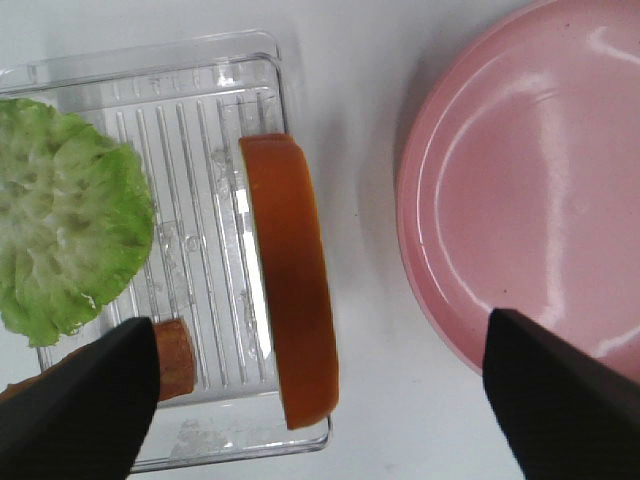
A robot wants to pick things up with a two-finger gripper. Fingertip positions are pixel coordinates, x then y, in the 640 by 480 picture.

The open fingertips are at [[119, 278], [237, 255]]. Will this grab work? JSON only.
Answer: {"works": false, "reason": "misses"}

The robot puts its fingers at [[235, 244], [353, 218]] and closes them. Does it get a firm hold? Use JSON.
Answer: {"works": true}

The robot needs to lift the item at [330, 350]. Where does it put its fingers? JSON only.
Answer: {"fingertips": [[242, 284], [360, 266]]}

